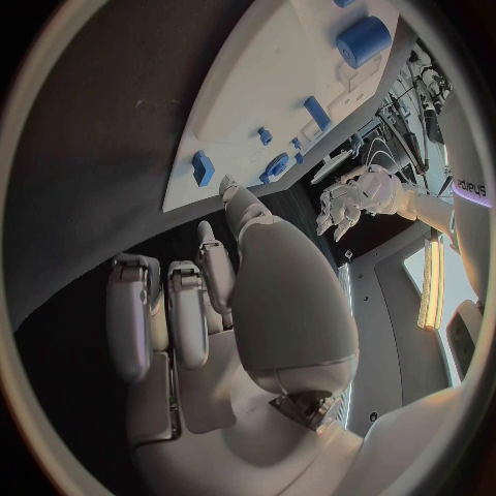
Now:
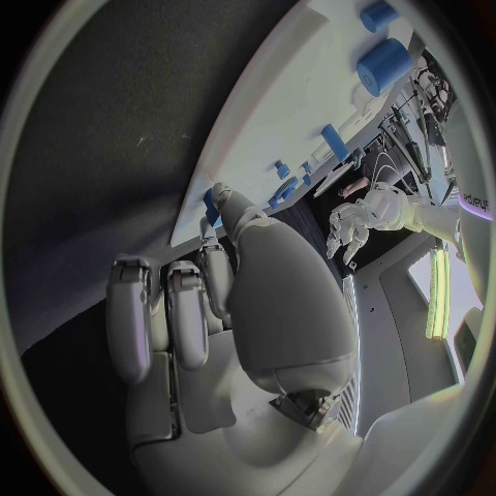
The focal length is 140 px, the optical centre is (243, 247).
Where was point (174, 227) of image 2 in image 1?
[165, 191]
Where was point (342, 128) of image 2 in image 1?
[331, 106]
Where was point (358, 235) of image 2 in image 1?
[348, 214]
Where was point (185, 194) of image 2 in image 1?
[175, 158]
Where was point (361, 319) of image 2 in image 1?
[355, 308]
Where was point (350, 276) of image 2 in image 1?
[346, 265]
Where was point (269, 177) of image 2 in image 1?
[255, 146]
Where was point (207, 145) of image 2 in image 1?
[193, 109]
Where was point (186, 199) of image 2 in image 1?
[176, 163]
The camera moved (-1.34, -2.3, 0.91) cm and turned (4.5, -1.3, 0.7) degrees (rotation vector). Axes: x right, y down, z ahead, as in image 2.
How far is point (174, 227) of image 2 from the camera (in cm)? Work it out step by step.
Match in image 1: (165, 191)
Lens distortion: too large to triangulate
Depth by eye ≈ 15.6 cm
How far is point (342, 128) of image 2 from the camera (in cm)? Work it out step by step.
Match in image 1: (331, 106)
Lens distortion: too large to triangulate
Depth by eye ≈ 17.1 cm
